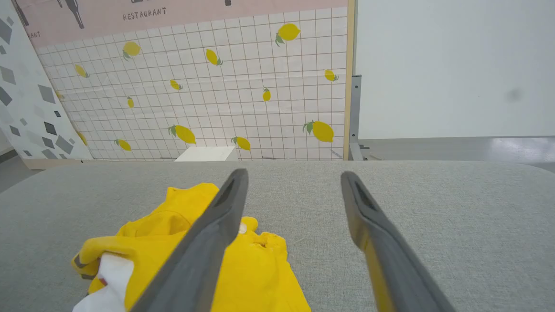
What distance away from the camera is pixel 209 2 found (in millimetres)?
767

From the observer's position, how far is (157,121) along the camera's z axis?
103.1 centimetres

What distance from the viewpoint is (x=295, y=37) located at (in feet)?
2.530

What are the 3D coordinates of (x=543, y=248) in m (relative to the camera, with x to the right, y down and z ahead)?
(0.285, 0.099, 0.229)

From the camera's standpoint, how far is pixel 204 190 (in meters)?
0.295

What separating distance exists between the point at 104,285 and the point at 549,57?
137.4cm

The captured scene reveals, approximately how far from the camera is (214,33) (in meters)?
0.812

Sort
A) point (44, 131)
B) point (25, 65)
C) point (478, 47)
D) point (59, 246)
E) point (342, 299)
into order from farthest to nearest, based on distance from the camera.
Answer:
point (44, 131), point (25, 65), point (478, 47), point (59, 246), point (342, 299)

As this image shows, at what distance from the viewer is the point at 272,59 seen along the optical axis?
0.818 m

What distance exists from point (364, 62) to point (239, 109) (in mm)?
534

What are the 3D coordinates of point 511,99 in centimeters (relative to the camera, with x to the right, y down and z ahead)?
(94.6, -22.7, 88.6)

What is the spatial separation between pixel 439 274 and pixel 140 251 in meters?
0.270

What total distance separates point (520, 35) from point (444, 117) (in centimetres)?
37.2

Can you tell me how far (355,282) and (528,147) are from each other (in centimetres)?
127.1

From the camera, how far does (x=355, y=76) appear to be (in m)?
0.953

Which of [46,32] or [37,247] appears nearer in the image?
[37,247]

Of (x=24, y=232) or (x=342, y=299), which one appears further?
(x=24, y=232)

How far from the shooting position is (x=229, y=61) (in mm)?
850

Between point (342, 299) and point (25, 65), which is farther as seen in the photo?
point (25, 65)

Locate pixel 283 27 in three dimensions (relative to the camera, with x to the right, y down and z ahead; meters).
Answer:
(0.023, -0.420, 0.764)

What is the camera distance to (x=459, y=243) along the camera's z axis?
244 millimetres

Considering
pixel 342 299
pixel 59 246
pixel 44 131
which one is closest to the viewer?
pixel 342 299

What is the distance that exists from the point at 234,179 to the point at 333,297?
0.173 m
